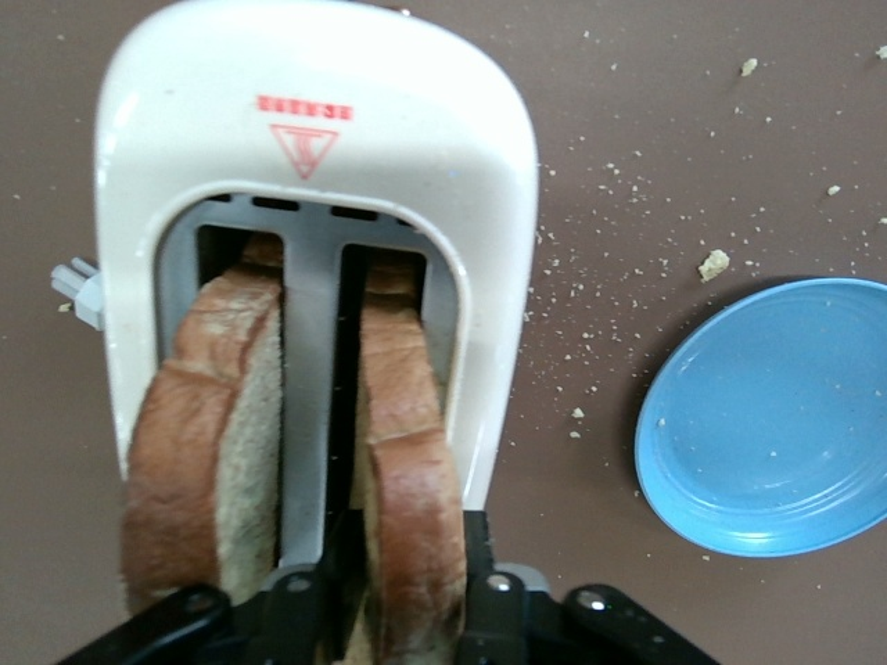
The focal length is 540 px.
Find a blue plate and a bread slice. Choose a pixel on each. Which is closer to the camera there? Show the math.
Blue plate: at (762, 442), depth ~ 35.6 cm
Bread slice: at (201, 484), depth ~ 11.1 cm
Depths: 11.1 < 35.6
Closer to the camera: bread slice
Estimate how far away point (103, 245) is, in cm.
15.1
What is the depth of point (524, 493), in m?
0.376
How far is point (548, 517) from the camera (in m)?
0.384
